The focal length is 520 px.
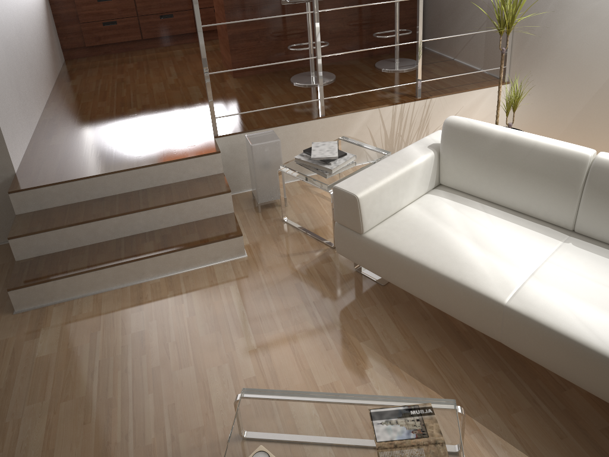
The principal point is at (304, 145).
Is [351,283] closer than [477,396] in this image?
No

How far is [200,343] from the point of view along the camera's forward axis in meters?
2.38

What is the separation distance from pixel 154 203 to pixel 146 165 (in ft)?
0.86

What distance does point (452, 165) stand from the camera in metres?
2.67

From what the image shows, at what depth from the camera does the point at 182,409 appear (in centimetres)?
206

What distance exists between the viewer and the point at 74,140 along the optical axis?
3.55m

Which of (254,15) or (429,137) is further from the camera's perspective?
(254,15)

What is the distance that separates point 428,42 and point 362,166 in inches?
98.4

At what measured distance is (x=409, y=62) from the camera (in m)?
4.63

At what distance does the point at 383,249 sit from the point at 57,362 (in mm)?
1548

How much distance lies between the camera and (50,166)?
3.18m

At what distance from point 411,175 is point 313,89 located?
178cm

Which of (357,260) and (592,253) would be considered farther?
(357,260)

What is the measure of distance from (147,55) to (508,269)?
15.3ft

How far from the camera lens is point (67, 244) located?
113 inches

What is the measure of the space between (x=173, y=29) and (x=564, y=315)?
516cm

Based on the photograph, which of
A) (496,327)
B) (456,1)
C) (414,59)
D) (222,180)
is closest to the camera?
(496,327)

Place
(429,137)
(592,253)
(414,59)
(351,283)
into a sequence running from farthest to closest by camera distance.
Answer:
(414,59)
(429,137)
(351,283)
(592,253)

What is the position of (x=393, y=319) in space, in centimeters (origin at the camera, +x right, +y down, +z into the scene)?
(41, 81, 243)

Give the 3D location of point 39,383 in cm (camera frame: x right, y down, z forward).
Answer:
(-114, 102, 224)

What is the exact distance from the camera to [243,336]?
7.87ft

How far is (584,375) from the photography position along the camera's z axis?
177cm

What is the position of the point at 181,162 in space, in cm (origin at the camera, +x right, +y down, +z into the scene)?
(-75, 11, 317)
